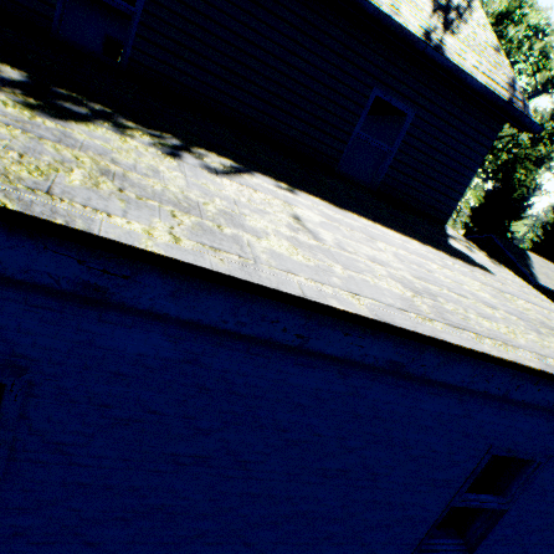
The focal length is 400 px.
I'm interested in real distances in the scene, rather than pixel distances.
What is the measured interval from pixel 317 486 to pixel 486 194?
47.6 m

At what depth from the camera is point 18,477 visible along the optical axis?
7.42 ft

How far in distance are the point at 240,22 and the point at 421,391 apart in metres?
5.94

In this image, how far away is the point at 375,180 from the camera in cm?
818

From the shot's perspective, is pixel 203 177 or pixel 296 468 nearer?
pixel 296 468

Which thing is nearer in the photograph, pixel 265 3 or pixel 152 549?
pixel 152 549

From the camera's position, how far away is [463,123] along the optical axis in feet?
27.4

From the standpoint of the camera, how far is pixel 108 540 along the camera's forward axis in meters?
2.70

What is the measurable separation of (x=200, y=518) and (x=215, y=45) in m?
6.37

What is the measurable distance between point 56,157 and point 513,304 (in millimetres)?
5159

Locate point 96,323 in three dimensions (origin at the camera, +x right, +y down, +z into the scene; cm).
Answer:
(-99, 26, 208)

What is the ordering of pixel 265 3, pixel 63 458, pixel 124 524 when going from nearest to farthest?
pixel 63 458
pixel 124 524
pixel 265 3

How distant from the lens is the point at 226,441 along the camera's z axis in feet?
8.94

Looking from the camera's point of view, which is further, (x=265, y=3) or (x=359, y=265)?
(x=265, y=3)

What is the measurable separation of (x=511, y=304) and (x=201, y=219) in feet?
13.8

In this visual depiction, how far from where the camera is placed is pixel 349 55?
277 inches

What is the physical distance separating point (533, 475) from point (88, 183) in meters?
5.09

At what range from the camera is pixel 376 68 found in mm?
7302

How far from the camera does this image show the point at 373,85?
24.2 ft

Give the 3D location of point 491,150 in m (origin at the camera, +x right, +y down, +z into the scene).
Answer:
(7.96, -4.67, 15.84)

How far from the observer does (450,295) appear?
4003 mm

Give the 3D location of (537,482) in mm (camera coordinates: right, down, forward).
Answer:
(2814, 2252, 4472)

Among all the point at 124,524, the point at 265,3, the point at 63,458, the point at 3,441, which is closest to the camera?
the point at 3,441
